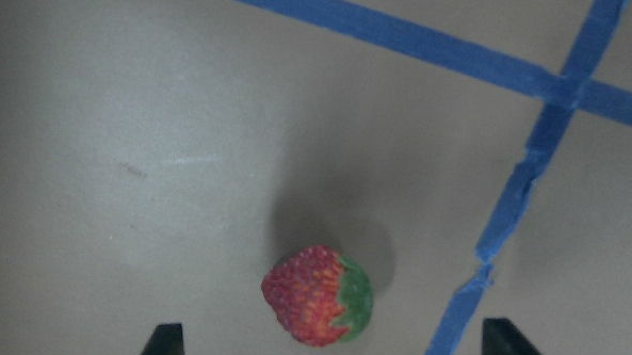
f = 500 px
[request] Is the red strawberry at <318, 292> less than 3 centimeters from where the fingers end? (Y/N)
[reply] Y
